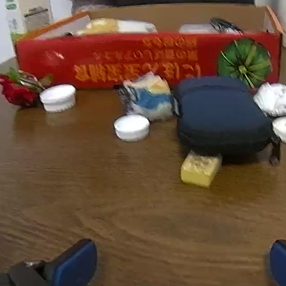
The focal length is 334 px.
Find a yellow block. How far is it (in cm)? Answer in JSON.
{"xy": [200, 170], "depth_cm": 22.5}
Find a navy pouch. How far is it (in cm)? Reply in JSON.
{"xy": [221, 115], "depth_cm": 23.2}
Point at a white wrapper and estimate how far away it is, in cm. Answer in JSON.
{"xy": [275, 99], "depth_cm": 29.6}
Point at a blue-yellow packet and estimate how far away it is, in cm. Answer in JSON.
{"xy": [148, 98], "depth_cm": 31.3}
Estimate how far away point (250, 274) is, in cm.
16.6
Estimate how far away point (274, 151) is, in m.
0.253
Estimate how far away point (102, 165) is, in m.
0.254
